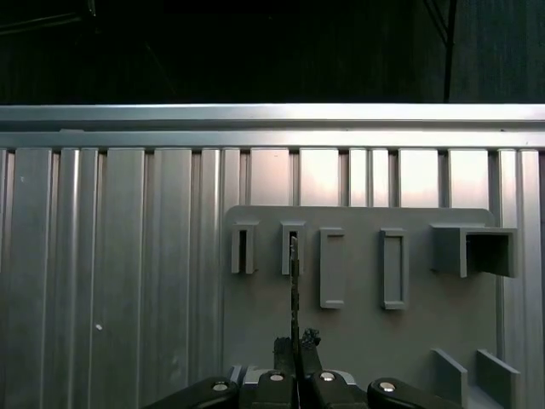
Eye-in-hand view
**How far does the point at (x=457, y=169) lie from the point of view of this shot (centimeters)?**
26.7 centimeters

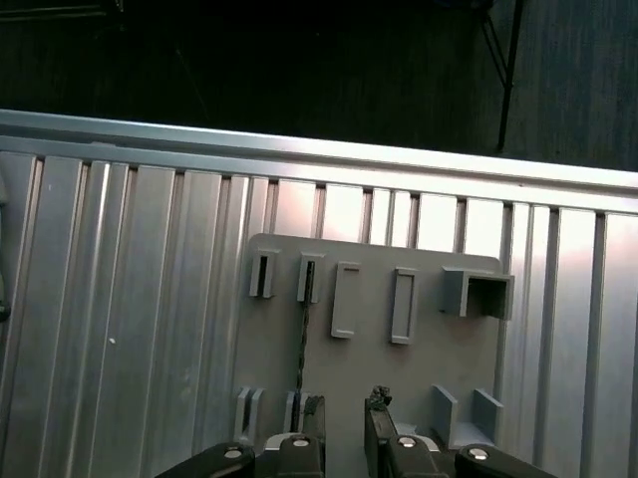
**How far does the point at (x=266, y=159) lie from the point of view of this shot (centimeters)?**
33.6 centimeters

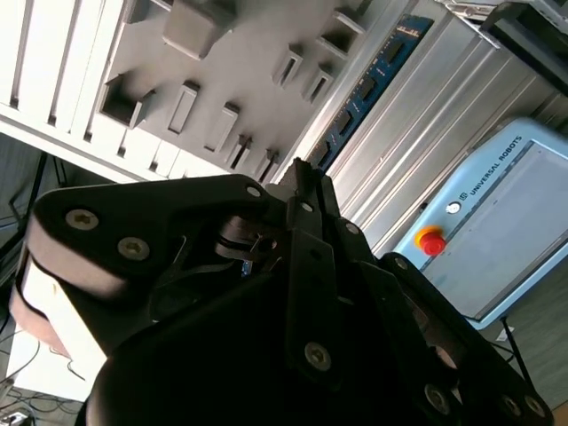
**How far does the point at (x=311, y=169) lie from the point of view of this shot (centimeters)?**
16.2 centimeters

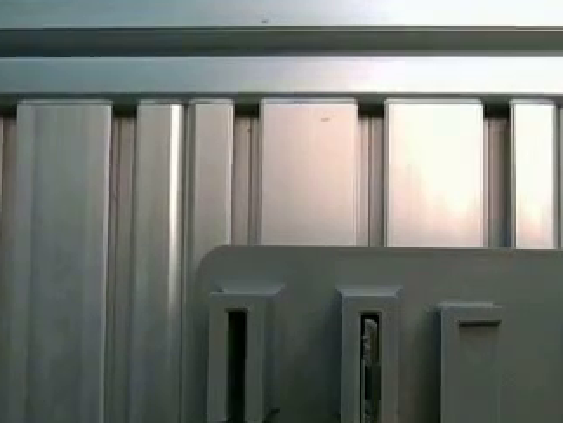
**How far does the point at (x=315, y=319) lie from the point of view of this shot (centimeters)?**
20.7 centimeters

